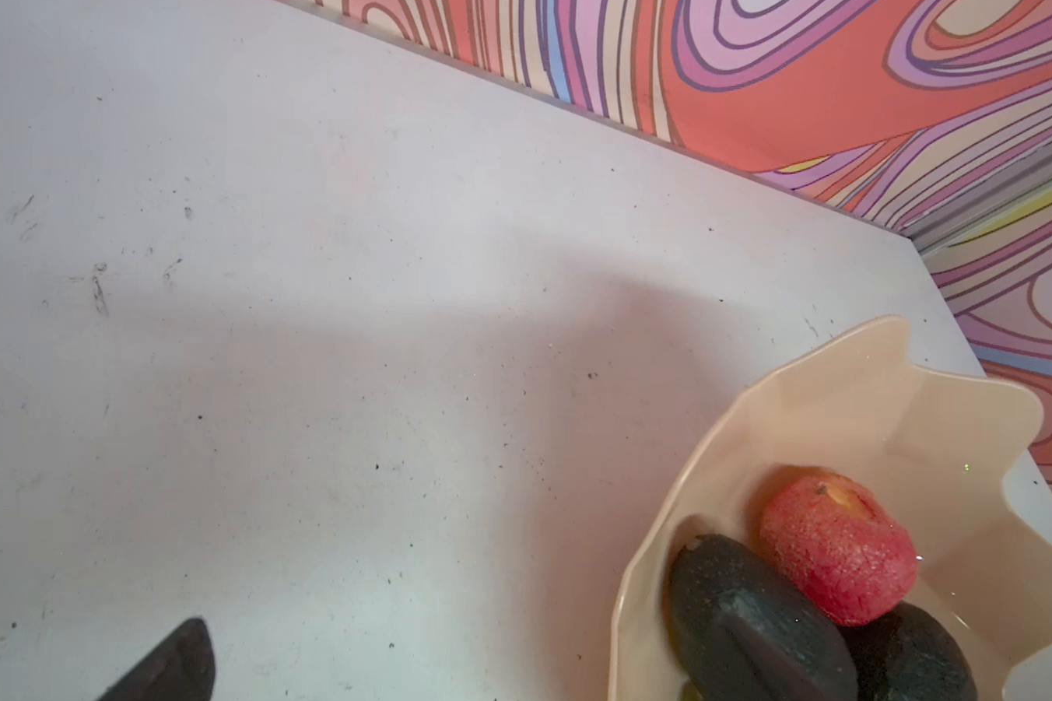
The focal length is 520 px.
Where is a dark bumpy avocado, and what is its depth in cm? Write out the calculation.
Location: (724, 583)
Endpoints: (669, 602), (838, 631)
Apparent size = √((838 − 669)² + (631 − 602)²) = 171 px
Physical size ≈ 6.8 cm
Distance = focal length × physical size / apparent size = 520 × 6.8 / 171 = 20.7 cm
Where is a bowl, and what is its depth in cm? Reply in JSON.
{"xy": [926, 434], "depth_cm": 24.3}
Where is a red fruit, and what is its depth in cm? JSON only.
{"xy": [837, 548], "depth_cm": 21.6}
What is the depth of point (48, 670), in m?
0.157
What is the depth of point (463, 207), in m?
0.319
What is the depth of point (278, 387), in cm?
22.3
